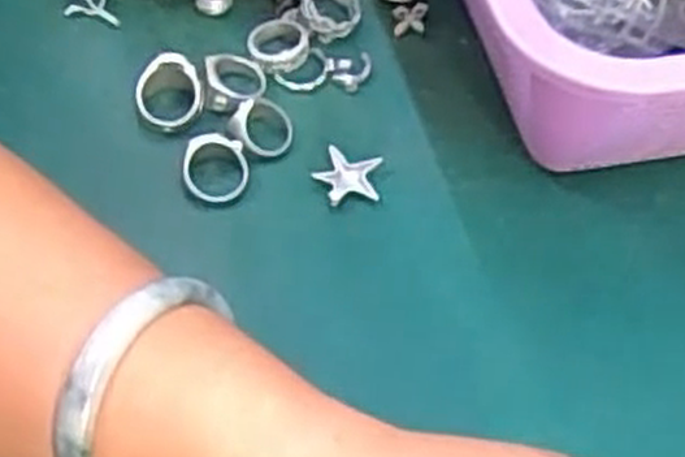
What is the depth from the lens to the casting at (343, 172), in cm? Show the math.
Edges: (311, 176), (375, 176)
Physical span across the view ≈ 2.2 cm
Apparent span = 375 − 311 = 64 px
Focal length ≈ 1030 px
Depth = focal length × physical span ÷ apparent span = 1030 × 2.2 ÷ 64 = 35.4 cm
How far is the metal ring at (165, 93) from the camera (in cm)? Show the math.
Edges: (169, 51), (169, 135)
Physical span across the view ≈ 3.0 cm
Apparent span = 135 − 51 = 84 px
Depth = focal length × physical span ÷ apparent span = 1030 × 3.0 ÷ 84 = 36.8 cm
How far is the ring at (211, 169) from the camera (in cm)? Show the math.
Edges: (215, 131), (215, 208)
Physical span across the view ≈ 2.7 cm
Apparent span = 208 − 131 = 77 px
Depth = focal length × physical span ÷ apparent span = 1030 × 2.7 ÷ 77 = 36.1 cm
